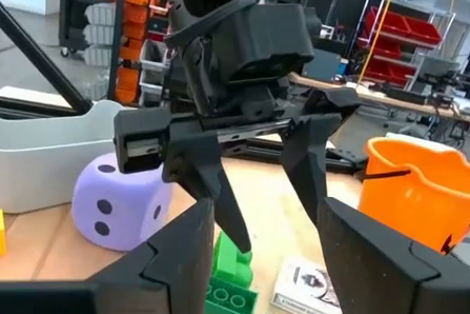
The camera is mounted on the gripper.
Gripper needs to face the green block @ <230, 276>. What's the shift across and up/down, in mm? A rough figure will do.

left: 12 mm / down: 165 mm

How far forward, along the gripper's axis, is the green block @ <230, 276> from the tips of the jaws, in mm? A rough figure will do.

around 162 mm

